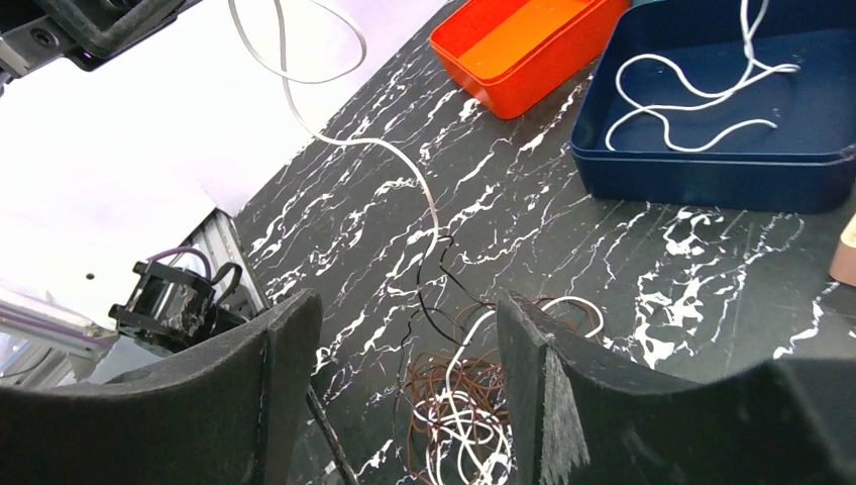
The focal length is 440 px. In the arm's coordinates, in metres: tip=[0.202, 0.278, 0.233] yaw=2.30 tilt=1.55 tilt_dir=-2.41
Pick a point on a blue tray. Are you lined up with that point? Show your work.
Blue tray: at (782, 169)
Going straight down, the gripper lands at: (575, 444)
Error right in the picture ≈ 0.176 m
Error up in the picture ≈ 0.127 m
Picture right, in the arm's axes = (cos(yaw), sin(yaw)) = (cos(2.30), sin(2.30)) = (-0.666, 0.746)
Picture up, in the arm's axes = (-sin(yaw), cos(yaw)) = (-0.746, -0.666)
Move = error right × picture right + error up × picture up = 0.176 × (-0.666, 0.746) + 0.127 × (-0.746, -0.666) = (-0.212, 0.047) m
Goal = tip + move = (0.202, 0.278) + (-0.212, 0.047) = (-0.010, 0.325) m
Distance to move = √((-0.212)² + 0.047²) = 0.217 m
Lined up (within 0.02 m)? 0.217 ≥ 0.02, so no
